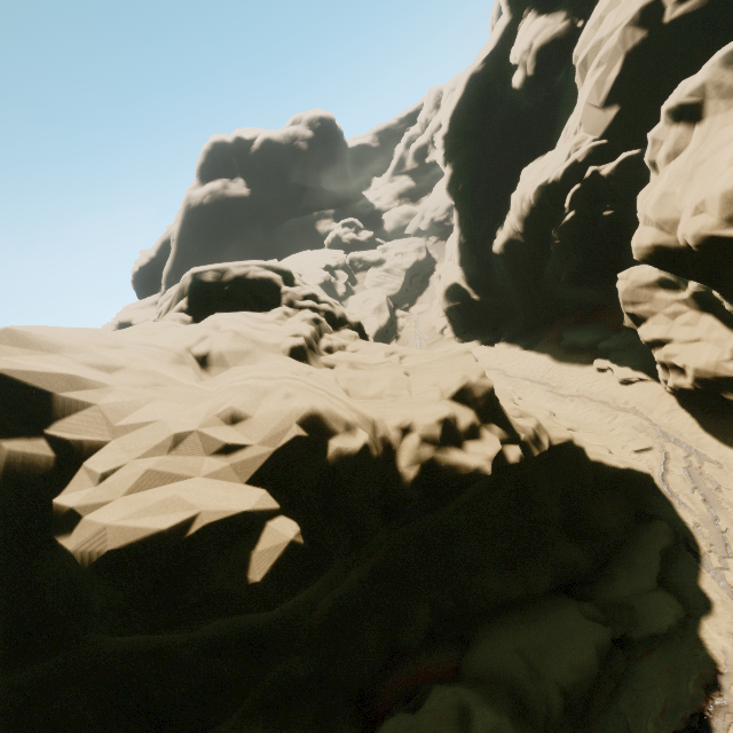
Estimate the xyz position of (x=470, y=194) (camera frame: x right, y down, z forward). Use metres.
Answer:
(8.48, -14.09, 29.97)

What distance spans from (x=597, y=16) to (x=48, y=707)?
30.0 meters

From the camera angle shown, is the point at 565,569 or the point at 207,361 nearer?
the point at 207,361

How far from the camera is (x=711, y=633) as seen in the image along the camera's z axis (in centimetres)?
830

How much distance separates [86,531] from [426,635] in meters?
8.32

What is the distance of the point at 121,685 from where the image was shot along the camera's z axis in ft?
17.1

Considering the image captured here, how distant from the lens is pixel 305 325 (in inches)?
396

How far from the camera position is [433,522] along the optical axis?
8.65 metres

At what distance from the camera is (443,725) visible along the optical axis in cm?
701

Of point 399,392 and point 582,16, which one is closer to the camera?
point 399,392

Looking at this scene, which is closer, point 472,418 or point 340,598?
point 472,418

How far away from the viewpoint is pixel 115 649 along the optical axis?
490 centimetres

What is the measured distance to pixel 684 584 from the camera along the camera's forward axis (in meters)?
9.46

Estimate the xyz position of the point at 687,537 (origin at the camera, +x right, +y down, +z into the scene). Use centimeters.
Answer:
(933, 497, 1064)

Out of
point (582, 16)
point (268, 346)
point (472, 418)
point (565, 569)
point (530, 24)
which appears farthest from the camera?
point (530, 24)

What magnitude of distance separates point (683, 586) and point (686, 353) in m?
7.83

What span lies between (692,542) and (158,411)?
14063 mm

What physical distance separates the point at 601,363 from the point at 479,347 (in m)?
12.2

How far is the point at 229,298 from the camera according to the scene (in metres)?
11.1

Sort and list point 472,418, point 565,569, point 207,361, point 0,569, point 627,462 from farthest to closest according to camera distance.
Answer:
1. point 627,462
2. point 565,569
3. point 472,418
4. point 207,361
5. point 0,569

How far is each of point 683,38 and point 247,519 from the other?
75.2 feet

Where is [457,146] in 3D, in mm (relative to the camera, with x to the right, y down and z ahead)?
(7713, -18677, 31047)

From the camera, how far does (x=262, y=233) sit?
7506cm
